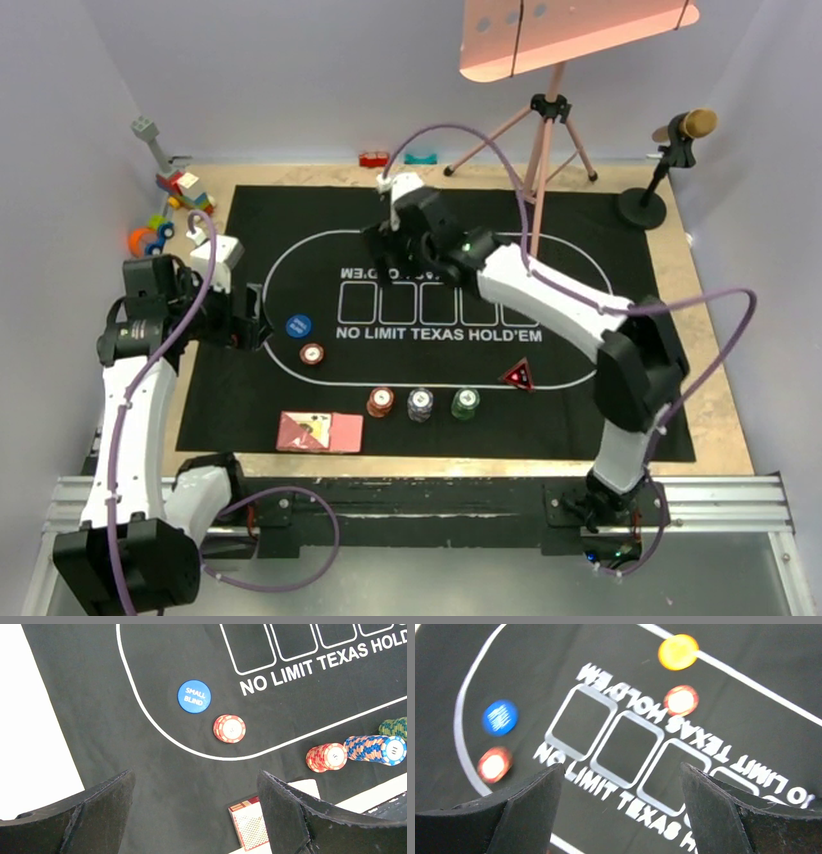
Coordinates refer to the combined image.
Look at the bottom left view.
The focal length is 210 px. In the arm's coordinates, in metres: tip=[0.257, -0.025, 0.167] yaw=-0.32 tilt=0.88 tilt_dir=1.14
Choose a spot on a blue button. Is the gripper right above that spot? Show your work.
Blue button: pixel (193, 696)
Where the gripper would land: (185, 760)
Gap right in the image ≈ 0.010 m
Gap up in the image ≈ 0.094 m
Image right, in the arm's axes = (cos(yaw), sin(yaw)) = (cos(-0.32), sin(-0.32)) = (0.949, -0.315)
Image up, in the arm's axes = (-sin(yaw), cos(yaw)) = (0.315, 0.949)
Move = gap right · image right + gap up · image up = 0.010 · (0.949, -0.315) + 0.094 · (0.315, 0.949) = (0.039, 0.086) m
Goal = tip + move = (0.257, -0.025) + (0.039, 0.086) = (0.296, 0.061) m
Length of the move = √(0.039² + 0.086²) = 0.094 m
Lined up (within 0.02 m)? 0.094 ≥ 0.02, so no
